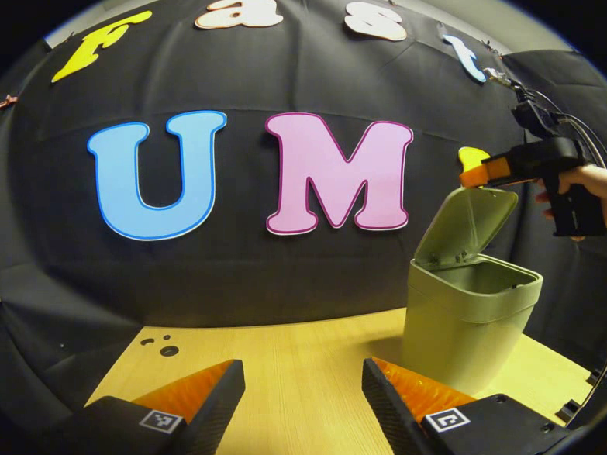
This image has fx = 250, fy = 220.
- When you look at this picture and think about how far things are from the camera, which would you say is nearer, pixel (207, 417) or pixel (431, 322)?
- pixel (207, 417)
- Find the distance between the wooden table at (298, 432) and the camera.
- It's 27.5 cm away.
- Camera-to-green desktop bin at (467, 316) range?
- It's roughly 25.1 cm from the lens.
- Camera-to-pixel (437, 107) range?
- Around 56.1 cm.
